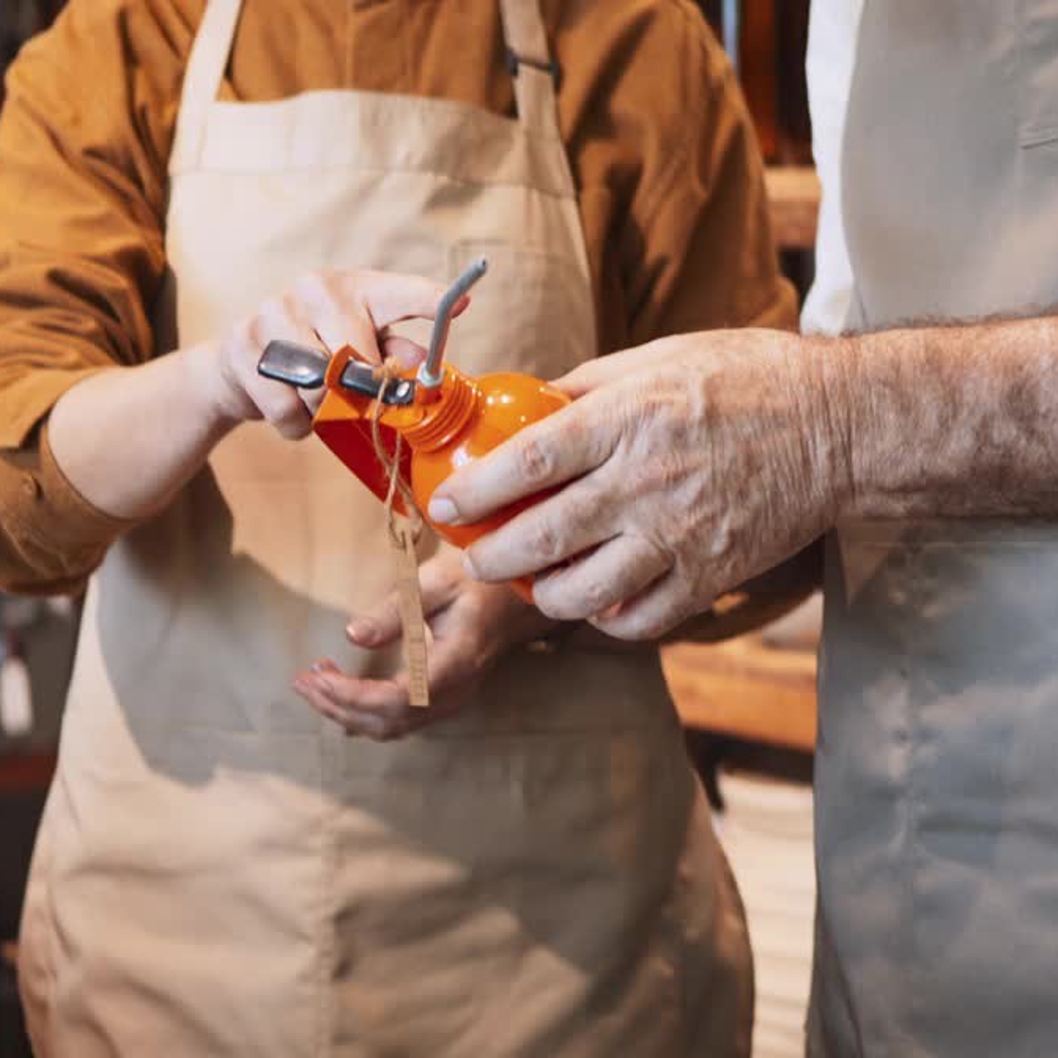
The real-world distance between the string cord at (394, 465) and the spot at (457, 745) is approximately 38 cm.
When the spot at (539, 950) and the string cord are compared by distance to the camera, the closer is the string cord.
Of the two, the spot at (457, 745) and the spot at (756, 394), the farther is the spot at (457, 745).
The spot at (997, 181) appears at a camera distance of 151 cm.
